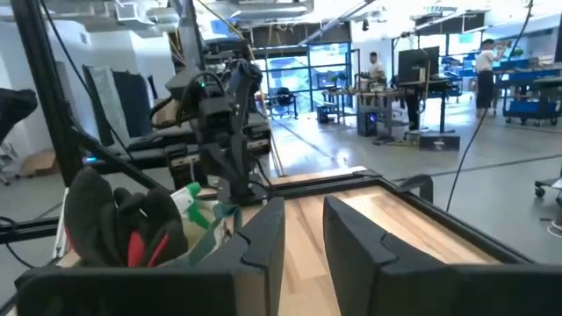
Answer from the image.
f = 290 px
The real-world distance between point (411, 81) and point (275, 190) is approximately 4.06 m.
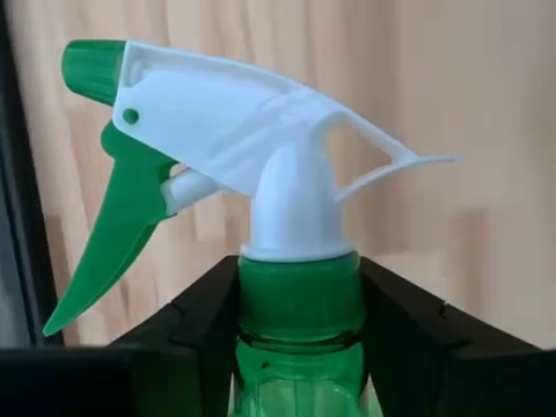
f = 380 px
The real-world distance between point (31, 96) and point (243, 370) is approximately 0.29 m.
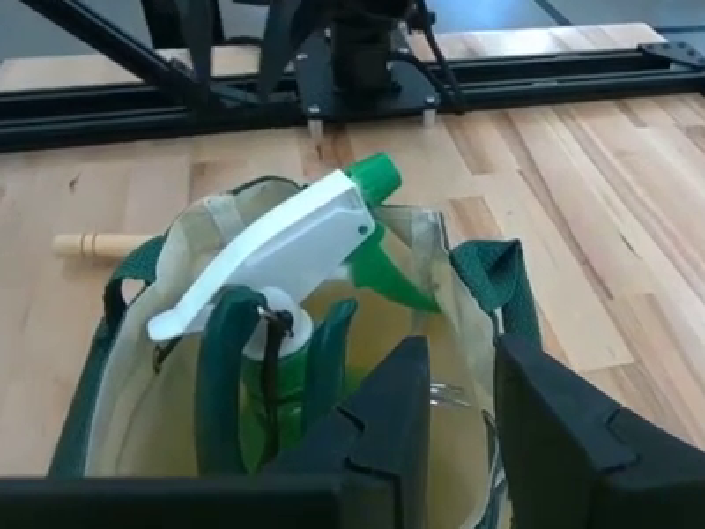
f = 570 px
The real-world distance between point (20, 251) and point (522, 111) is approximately 0.44 m.
